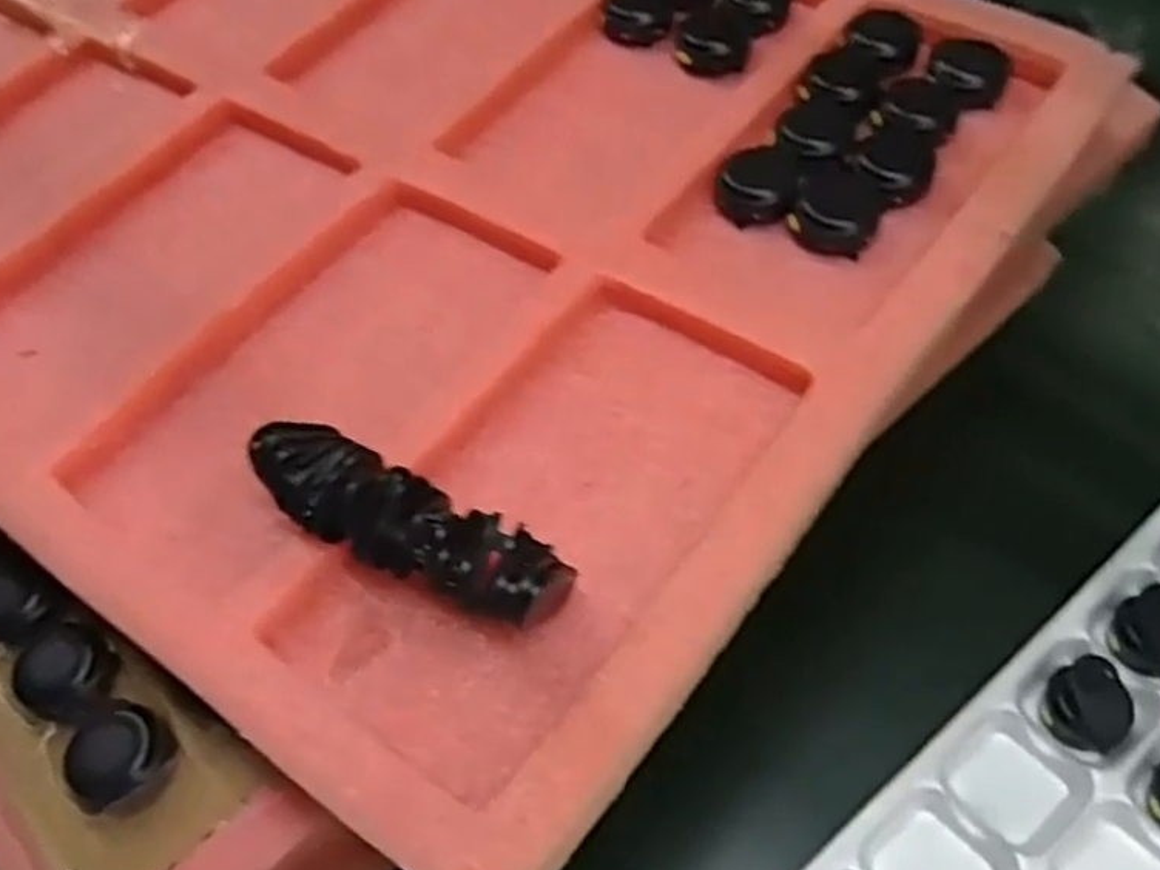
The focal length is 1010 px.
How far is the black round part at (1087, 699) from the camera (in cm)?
36.4
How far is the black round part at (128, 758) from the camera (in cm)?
29.4
